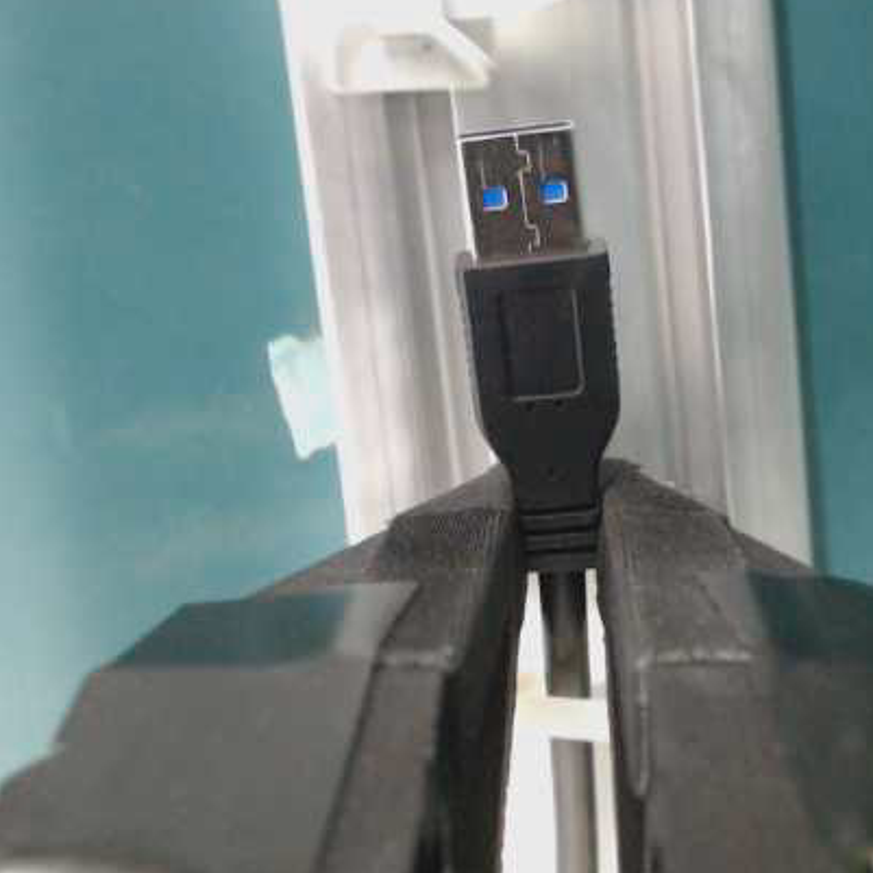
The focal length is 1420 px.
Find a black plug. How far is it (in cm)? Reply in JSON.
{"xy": [536, 286], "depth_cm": 14.4}
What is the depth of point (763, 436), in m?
0.181
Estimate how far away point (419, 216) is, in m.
0.175
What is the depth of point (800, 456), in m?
0.182
